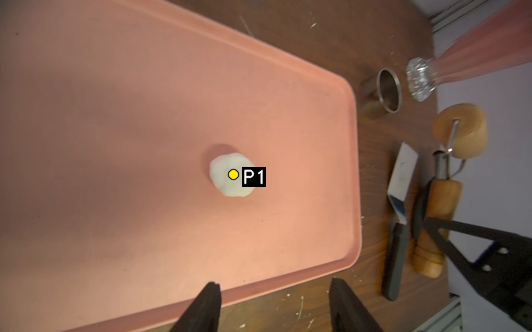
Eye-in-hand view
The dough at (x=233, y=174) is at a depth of 7.3 inches.
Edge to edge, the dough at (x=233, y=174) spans 1.9 inches.
